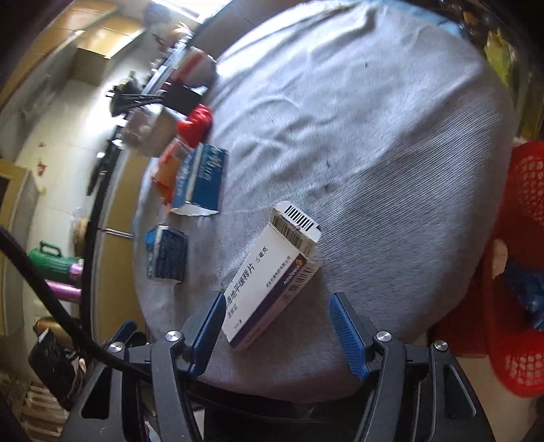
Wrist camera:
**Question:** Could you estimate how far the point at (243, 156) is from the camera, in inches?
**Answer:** 9.1

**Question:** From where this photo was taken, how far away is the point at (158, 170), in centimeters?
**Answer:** 30.2

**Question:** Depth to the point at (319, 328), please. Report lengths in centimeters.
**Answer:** 13.0

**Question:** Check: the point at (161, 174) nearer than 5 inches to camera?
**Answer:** Nope.

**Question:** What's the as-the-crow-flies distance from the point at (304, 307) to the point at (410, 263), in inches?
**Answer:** 3.0

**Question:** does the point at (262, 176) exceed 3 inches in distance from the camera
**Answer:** Yep.

